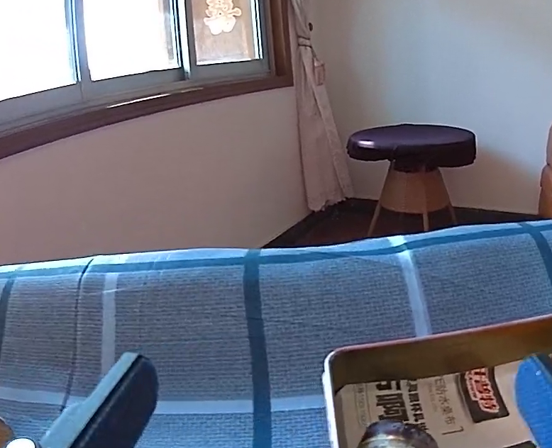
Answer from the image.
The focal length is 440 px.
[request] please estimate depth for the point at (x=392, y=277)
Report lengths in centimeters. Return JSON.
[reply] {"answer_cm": 27.5}
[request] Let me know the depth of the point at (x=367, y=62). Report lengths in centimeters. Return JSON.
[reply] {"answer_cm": 229.0}
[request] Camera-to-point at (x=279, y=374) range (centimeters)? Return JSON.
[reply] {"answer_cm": 25.7}
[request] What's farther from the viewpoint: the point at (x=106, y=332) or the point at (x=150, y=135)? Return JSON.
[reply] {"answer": "point at (x=150, y=135)"}
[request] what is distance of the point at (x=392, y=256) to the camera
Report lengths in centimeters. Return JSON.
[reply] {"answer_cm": 28.7}
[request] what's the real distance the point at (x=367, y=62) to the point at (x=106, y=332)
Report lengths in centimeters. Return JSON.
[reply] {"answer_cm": 232.4}
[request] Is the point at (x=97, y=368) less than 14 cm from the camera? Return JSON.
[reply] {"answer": false}
